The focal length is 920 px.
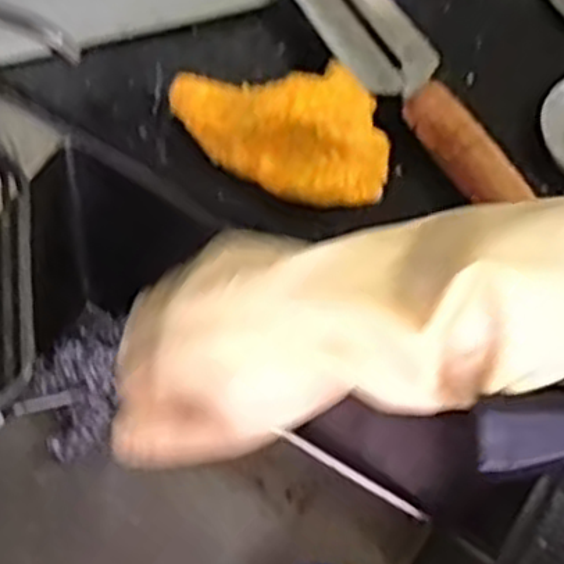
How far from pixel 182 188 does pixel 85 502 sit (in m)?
0.255

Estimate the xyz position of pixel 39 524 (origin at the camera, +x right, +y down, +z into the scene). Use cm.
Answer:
(-17.9, 18.0, 65.4)

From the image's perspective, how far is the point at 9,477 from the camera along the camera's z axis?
0.659 meters

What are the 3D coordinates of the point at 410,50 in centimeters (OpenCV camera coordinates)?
(7.8, -14.3, 60.1)

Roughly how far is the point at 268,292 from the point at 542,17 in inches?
14.81

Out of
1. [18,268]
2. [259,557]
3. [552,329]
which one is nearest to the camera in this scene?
[552,329]

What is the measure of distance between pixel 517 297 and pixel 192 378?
0.132 meters

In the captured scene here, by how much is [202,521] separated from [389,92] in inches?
13.04

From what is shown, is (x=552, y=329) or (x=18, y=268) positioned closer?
(x=552, y=329)

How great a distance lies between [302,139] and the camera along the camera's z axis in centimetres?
54.4

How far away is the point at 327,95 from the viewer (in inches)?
21.59

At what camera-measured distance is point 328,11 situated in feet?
1.991

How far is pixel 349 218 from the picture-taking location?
0.572 metres

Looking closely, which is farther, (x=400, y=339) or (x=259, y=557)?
(x=259, y=557)

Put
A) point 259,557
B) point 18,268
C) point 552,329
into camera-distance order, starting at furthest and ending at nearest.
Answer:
point 259,557, point 18,268, point 552,329

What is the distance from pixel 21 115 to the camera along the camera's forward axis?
0.587m

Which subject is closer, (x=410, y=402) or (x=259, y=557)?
(x=410, y=402)

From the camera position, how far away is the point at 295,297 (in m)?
0.371

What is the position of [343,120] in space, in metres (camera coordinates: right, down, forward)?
(0.034, -0.091, 0.541)

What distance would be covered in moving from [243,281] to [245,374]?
1.52 inches

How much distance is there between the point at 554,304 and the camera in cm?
35.1

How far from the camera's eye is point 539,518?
0.483m
